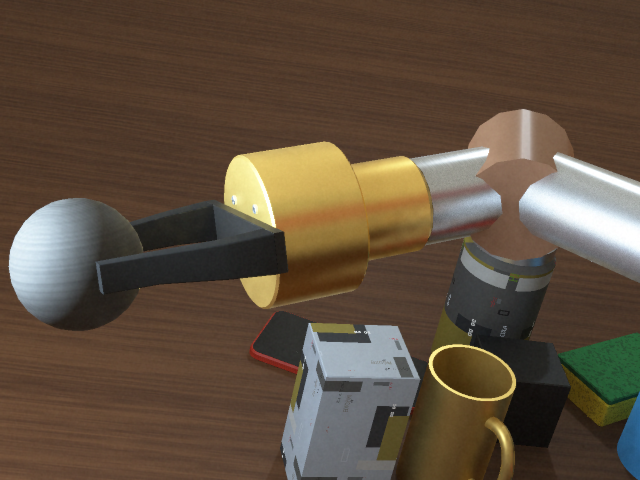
**Question:** Work out how far the sponge near (x=604, y=378) is from the camera's viewpoint. I need it in centimeters. No need to be exact. Answer in JSON.
**Answer:** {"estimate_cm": 105}

**Question:** Which one is farther, camera-wise: the box near (x=349, y=403) or the ball near (x=69, y=263)? Answer in JSON.
**Answer:** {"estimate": "box"}

**Question:** Which has the larger distance to the camera, the point at (x=558, y=305) or the point at (x=475, y=126)? Answer in JSON.
**Answer:** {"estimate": "point at (x=475, y=126)"}

**Question:** Determine whether the point at (x=406, y=381) is located at a distance greater than 50 cm from the camera. Answer in JSON.
**Answer:** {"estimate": true}

**Question:** From the point at (x=633, y=294), how far is the box near (x=349, y=403), in centimeters? No need to be exact. Answer in JSON.
**Answer:** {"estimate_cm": 53}

**Question:** Please tell me the depth of the point at (x=633, y=294) as seen from the camera. I need it in centimeters. No need to be exact. Answer in JSON.
**Answer:** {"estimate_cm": 125}

**Question:** i need the depth for the point at (x=404, y=420)
I need it in centimeters. No need to be exact. Answer in JSON.
**Answer:** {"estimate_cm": 85}

